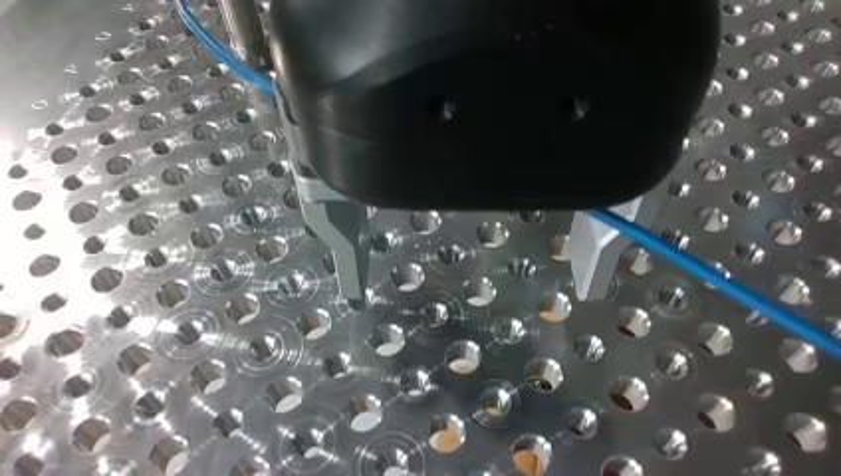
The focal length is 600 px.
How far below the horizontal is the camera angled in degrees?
53
